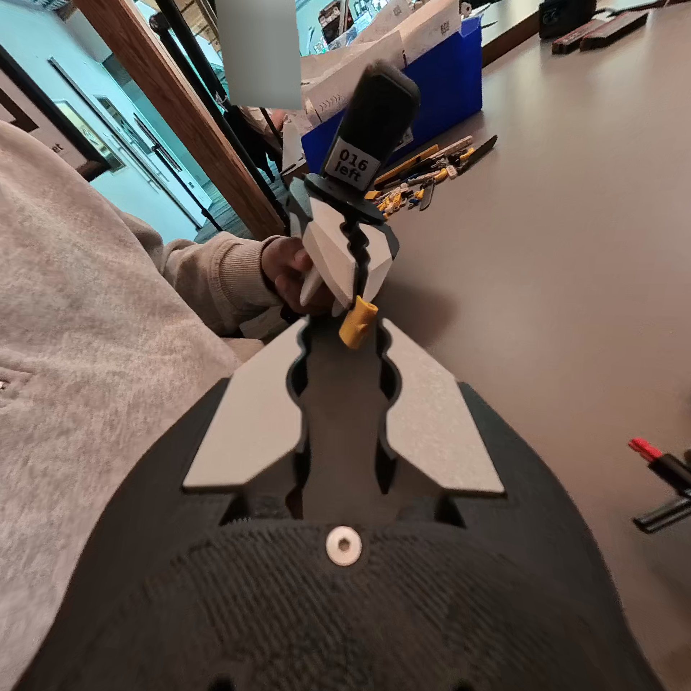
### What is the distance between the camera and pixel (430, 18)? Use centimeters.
Around 36.6 cm.

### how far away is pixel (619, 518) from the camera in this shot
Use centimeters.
Somewhere near 11.4 cm.

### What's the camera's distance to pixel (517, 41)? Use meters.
Close to 0.587 m.

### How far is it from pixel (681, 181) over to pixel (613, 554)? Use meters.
Estimated: 0.248 m.

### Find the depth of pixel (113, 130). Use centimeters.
Approximately 397.3 cm.

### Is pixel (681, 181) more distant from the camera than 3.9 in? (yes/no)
Yes

